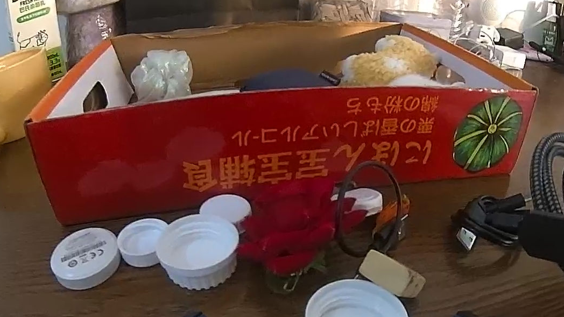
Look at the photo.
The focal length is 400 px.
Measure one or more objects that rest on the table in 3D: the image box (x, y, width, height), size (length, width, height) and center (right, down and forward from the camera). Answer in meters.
1. small wooden block: [359, 250, 67, 48]; [0.028, 0.013, 0.026]; [0.047, 0.056, 0.163] m
2. white plastic bottle cap: [157, 215, 82, 75]; [0.038, 0.037, 0.018]; [-0.041, 0.047, 0.190] m

